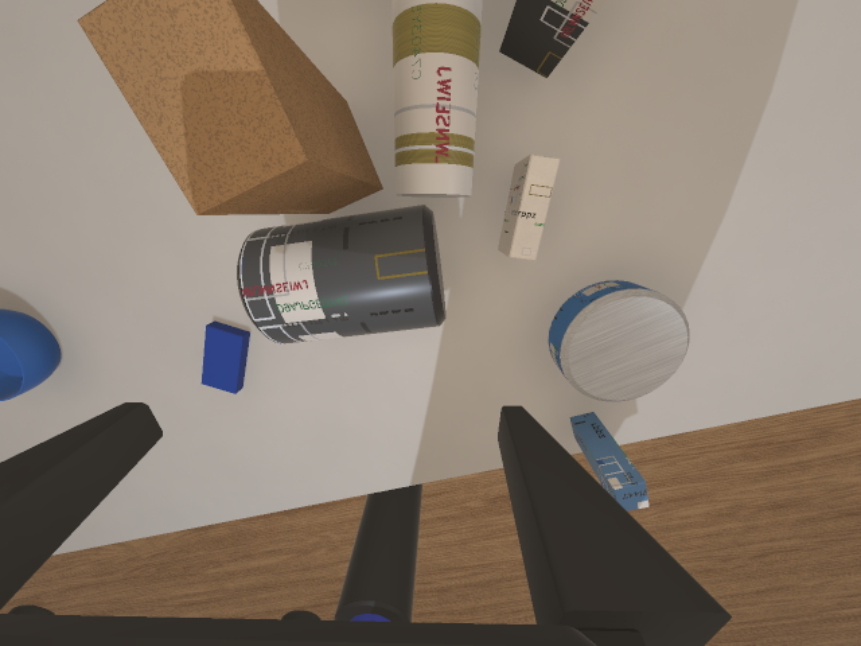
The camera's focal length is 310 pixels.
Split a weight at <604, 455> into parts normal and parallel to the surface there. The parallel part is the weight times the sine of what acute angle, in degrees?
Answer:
90 degrees.
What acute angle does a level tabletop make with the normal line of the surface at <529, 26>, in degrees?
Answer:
0 degrees.
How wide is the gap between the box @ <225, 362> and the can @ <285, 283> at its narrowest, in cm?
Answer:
5.4 centimeters.
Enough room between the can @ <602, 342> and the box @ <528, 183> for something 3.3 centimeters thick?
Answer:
Yes.
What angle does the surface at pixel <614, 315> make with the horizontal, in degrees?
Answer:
0 degrees.
